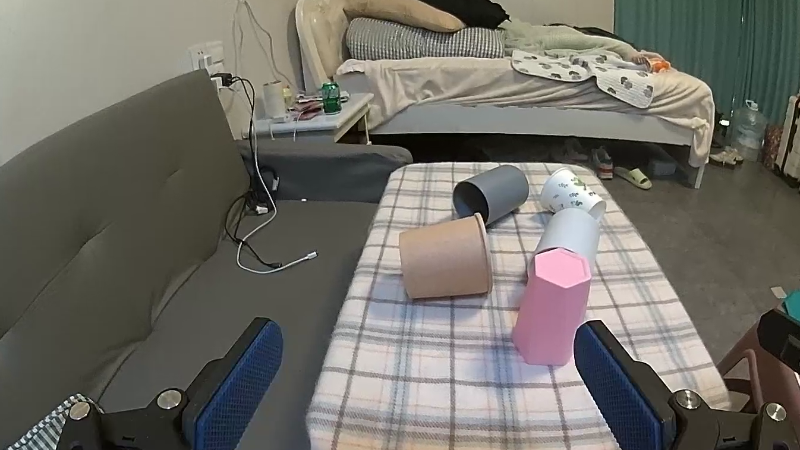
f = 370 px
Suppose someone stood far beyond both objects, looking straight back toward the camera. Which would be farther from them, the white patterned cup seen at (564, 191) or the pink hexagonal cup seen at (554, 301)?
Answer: the pink hexagonal cup
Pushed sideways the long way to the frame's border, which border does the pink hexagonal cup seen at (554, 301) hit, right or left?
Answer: left
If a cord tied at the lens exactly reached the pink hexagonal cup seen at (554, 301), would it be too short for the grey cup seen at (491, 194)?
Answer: yes
